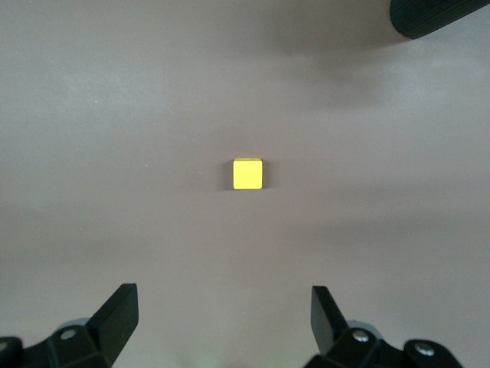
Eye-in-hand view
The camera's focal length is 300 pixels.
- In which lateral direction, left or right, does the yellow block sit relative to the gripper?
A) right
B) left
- A
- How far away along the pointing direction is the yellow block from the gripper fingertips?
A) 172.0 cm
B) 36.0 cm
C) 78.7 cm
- B
